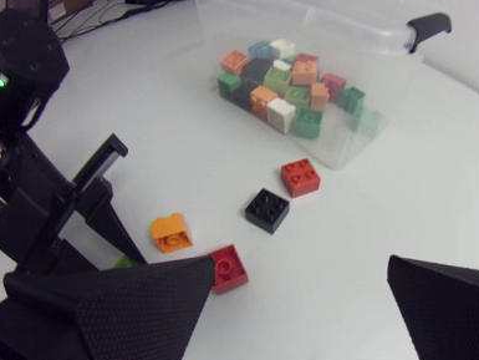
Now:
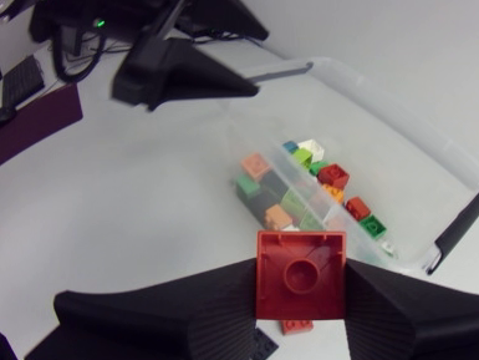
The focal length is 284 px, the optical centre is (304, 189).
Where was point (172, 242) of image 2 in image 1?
[163, 145]
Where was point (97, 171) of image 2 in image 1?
[81, 118]
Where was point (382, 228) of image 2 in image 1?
[361, 94]
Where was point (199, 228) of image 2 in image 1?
[188, 128]
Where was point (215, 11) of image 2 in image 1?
out of view
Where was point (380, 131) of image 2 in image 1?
[340, 9]
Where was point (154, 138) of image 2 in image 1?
[132, 79]
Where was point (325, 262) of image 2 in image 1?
moved
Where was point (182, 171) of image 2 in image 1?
[163, 93]
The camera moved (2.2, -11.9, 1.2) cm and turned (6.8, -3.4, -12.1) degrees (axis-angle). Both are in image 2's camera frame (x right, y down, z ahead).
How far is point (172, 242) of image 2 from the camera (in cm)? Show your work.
In image 1: (163, 145)
Lens distortion: too large to triangulate
Depth by eye: about 33.4 cm
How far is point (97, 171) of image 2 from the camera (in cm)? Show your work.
In image 1: (81, 118)
Lens distortion: too large to triangulate
Depth by eye: about 38.3 cm
